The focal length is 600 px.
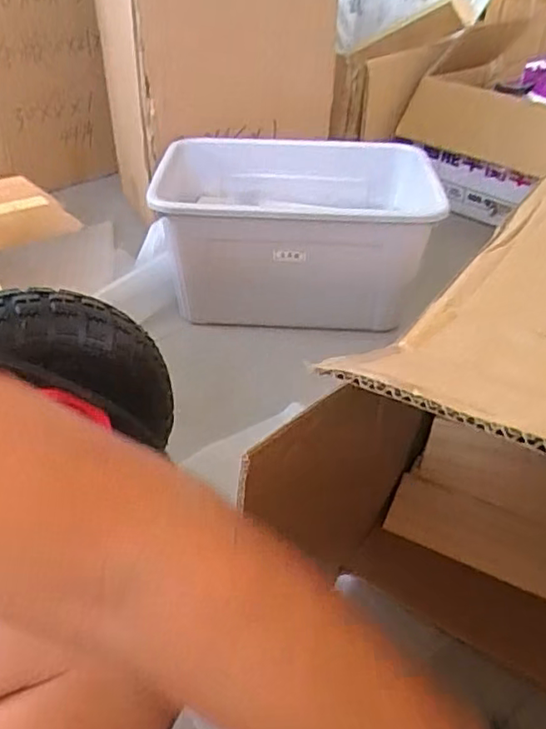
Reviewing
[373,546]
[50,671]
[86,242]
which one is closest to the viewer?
[50,671]

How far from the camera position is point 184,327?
870mm

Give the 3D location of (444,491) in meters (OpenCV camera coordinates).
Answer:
(0.166, 0.124, 0.589)

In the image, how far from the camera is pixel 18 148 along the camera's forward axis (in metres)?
1.261

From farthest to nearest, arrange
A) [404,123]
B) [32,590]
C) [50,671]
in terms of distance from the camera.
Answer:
1. [404,123]
2. [50,671]
3. [32,590]

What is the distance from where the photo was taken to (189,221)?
0.776 meters

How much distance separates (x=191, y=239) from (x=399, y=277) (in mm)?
285

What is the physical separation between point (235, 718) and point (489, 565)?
40.5 cm

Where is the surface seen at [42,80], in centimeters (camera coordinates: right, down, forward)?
(-44.5, -54.6, 117.5)

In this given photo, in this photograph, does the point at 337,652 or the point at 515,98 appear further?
the point at 515,98

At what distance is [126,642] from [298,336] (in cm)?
68.9

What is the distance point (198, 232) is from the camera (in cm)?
79.3

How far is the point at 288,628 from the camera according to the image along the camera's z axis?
0.693ft

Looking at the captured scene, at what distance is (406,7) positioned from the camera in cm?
136.5

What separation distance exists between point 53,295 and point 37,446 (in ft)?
0.976

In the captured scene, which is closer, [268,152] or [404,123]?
[268,152]

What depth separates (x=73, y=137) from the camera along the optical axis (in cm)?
124.5

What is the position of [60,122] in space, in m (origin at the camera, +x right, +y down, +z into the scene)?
(-0.431, -0.488, 1.229)

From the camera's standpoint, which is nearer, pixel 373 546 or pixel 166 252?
pixel 373 546

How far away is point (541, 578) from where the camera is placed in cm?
55.1

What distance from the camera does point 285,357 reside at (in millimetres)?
853

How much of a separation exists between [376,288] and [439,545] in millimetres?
384

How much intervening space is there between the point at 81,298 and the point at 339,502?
296 millimetres
